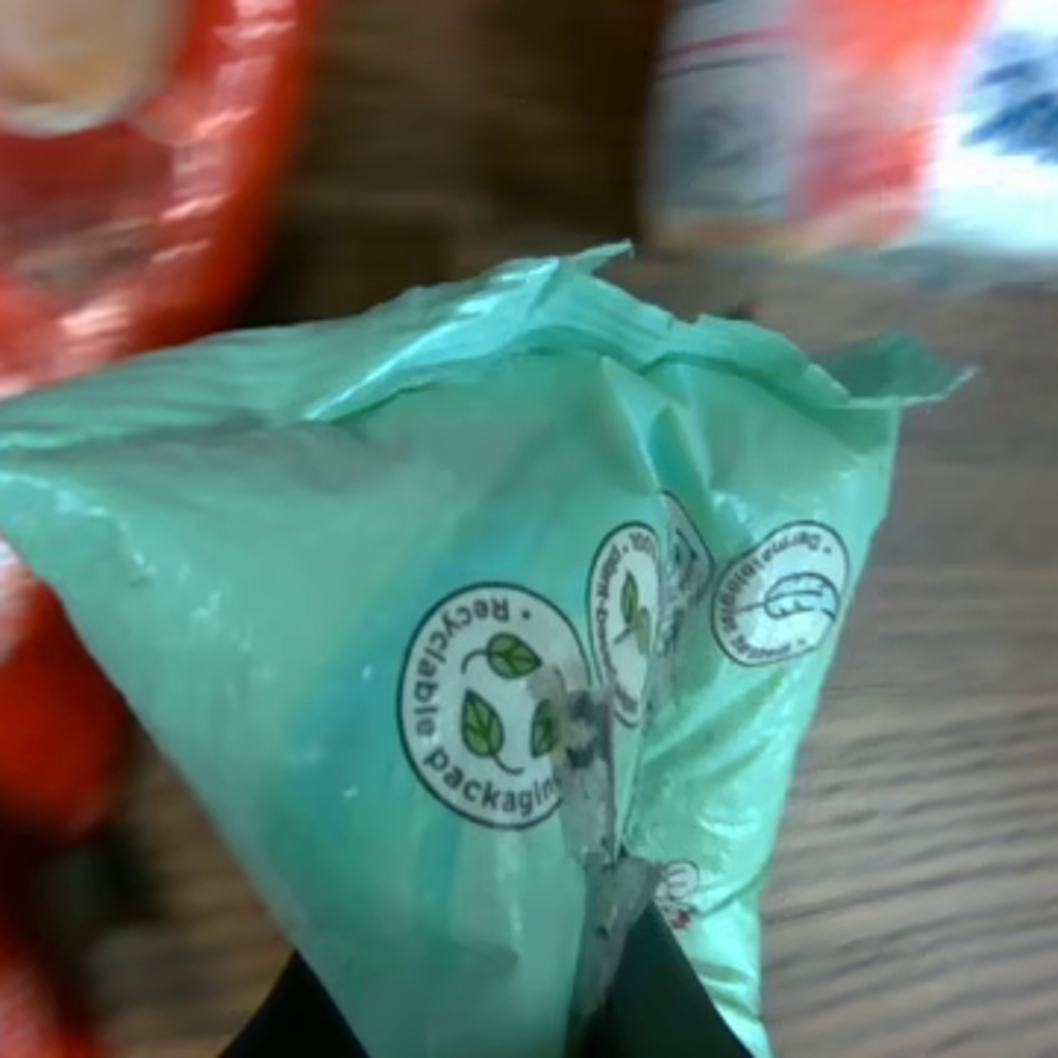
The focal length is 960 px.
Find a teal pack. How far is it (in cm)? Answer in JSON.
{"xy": [389, 524], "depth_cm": 6.8}
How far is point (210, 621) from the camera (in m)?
0.064
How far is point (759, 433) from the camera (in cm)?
9.2
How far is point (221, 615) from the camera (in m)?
0.064
